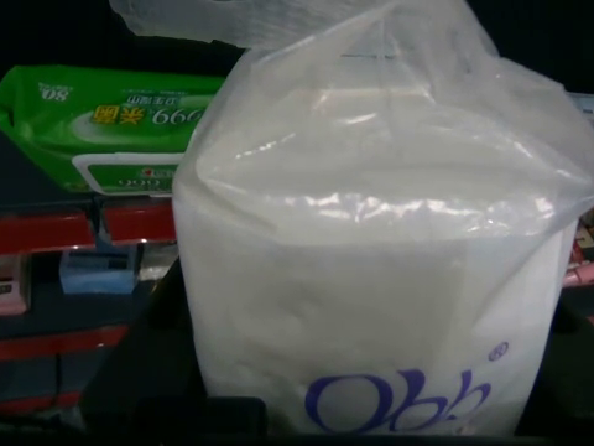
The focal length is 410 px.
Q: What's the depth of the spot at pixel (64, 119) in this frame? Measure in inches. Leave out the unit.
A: 11.1
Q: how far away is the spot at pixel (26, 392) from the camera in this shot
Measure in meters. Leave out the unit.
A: 1.023
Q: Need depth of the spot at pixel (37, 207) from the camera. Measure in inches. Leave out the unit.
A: 14.2
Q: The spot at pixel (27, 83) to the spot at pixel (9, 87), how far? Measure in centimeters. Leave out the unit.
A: 1.2
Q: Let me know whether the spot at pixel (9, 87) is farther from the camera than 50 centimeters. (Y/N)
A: N.
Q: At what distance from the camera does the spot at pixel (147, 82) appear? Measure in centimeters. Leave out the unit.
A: 30.6
